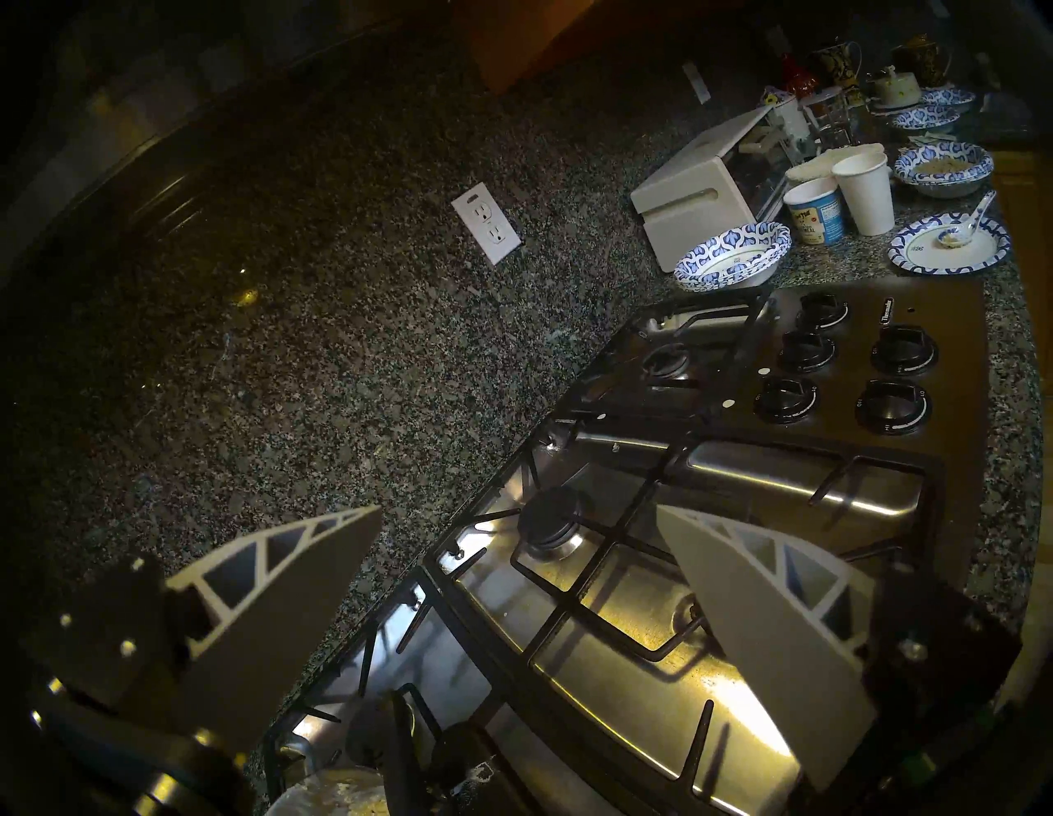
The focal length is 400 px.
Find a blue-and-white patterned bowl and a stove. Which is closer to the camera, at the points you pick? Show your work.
Blue-and-white patterned bowl: at (751, 262), depth ≈ 52.7 cm
Stove: at (820, 415), depth ≈ 35.0 cm
Comparison: 35.0 < 52.7
Answer: stove
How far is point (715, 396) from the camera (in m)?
0.452
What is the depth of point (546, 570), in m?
0.406
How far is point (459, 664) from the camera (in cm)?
36.8
